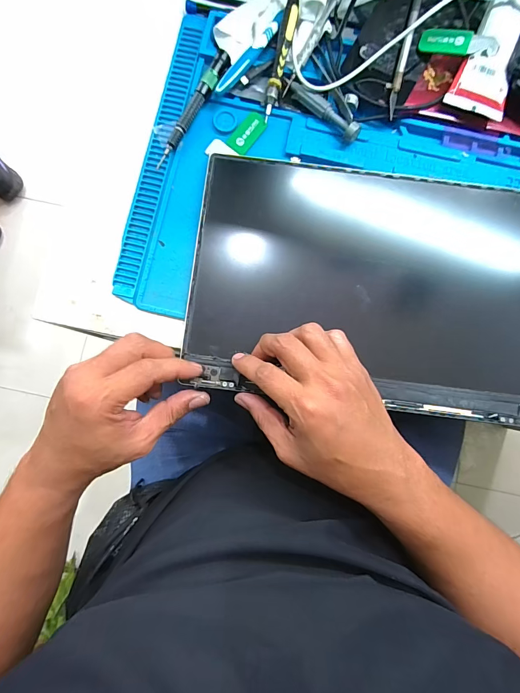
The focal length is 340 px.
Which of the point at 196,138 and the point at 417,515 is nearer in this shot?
the point at 417,515

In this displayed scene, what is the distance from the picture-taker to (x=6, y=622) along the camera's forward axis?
10.84 inches

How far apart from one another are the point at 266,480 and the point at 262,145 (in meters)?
0.33

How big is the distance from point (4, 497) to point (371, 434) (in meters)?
0.30

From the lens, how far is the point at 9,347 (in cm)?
107.3

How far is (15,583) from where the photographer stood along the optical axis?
27.6 cm

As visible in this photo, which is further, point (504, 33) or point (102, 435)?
point (504, 33)

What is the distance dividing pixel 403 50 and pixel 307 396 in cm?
35.6

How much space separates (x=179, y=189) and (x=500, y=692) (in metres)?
0.44

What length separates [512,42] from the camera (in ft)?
1.04

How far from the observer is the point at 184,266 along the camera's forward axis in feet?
1.09

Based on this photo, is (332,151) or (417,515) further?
(332,151)

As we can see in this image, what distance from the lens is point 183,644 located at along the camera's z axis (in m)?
0.19

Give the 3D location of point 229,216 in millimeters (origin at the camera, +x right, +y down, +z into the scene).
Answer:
(-84, -357, 926)

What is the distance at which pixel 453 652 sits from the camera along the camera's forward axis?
0.20 m

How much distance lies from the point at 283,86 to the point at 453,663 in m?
0.48

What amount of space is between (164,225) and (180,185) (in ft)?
0.15

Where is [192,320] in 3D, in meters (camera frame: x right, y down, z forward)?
(-0.064, -0.025, 0.321)

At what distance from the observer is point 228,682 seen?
174mm

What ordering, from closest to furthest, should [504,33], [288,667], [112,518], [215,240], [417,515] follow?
[288,667] < [417,515] < [504,33] < [112,518] < [215,240]

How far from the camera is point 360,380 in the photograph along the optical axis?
26.3 cm

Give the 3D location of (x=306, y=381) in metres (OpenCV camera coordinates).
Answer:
(0.035, 0.026, 0.253)

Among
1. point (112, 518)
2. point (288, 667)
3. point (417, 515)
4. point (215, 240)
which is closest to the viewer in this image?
point (288, 667)
